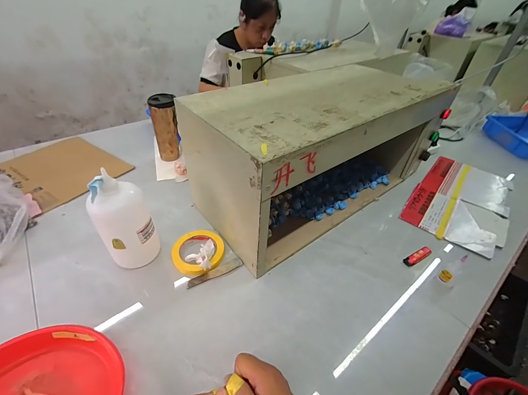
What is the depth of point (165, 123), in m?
0.760
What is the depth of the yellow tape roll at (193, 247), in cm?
55.5
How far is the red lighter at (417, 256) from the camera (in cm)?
57.4
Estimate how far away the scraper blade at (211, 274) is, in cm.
52.7
